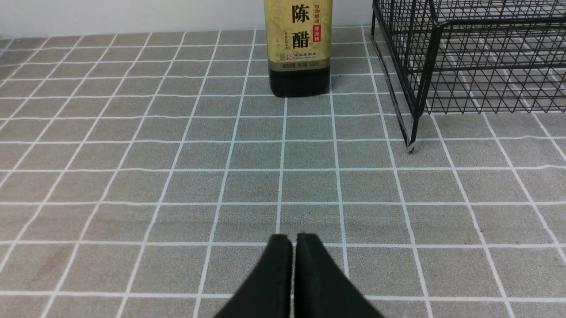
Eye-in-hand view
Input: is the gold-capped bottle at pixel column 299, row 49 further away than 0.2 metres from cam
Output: Yes
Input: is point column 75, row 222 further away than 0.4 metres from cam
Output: No
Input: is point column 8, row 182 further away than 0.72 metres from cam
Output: No
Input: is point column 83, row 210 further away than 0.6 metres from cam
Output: No
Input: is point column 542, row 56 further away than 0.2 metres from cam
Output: Yes
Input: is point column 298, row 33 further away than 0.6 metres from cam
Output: No
